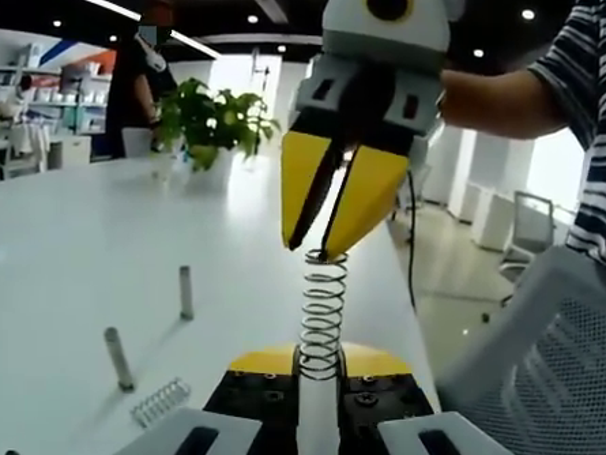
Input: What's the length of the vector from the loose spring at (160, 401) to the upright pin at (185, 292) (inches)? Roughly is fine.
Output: Roughly 5 in.
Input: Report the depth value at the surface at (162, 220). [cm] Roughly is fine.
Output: Somewhere near 53 cm.
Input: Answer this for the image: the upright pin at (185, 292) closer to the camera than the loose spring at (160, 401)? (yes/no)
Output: no
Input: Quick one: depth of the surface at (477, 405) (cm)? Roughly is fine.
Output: Looks like 19 cm.
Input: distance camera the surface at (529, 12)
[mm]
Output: I'd say 1782 mm.
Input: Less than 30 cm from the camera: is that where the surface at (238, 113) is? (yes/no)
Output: no
